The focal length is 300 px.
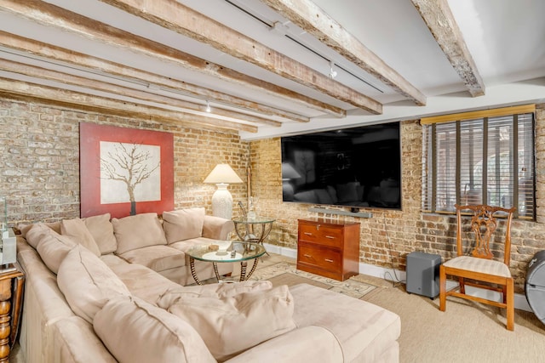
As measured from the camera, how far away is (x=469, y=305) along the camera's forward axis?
3.15 meters

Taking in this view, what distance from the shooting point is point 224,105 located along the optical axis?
395 cm

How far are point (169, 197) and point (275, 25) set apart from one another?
340 centimetres

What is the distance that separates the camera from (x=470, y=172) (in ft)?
11.0

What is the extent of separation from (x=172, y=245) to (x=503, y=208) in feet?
12.4

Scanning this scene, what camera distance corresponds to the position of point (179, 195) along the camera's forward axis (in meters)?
4.79

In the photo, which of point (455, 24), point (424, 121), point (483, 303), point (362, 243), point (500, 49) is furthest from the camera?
point (362, 243)

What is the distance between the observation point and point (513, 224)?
123 inches

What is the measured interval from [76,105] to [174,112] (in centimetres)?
115

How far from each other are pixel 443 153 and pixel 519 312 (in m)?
1.78

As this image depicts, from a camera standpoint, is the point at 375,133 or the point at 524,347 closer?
the point at 524,347

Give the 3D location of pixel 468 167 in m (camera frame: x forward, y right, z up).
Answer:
(3.37, 2.19, 0.15)

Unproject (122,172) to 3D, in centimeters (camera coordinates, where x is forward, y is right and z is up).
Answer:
(416, -206, 12)

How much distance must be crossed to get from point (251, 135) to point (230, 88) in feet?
7.59

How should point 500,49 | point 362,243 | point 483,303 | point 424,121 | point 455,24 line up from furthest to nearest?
point 362,243 → point 424,121 → point 483,303 → point 500,49 → point 455,24

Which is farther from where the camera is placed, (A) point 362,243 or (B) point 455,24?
(A) point 362,243

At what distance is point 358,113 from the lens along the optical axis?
4145 millimetres

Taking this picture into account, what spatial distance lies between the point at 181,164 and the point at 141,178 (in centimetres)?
69

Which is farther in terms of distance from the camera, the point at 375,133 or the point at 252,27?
the point at 375,133

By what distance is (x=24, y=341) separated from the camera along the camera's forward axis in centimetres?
217

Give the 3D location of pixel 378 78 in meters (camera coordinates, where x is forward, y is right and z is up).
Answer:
(2.57, 0.90, 0.88)

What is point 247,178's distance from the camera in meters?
5.78

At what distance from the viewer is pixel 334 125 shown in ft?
14.4
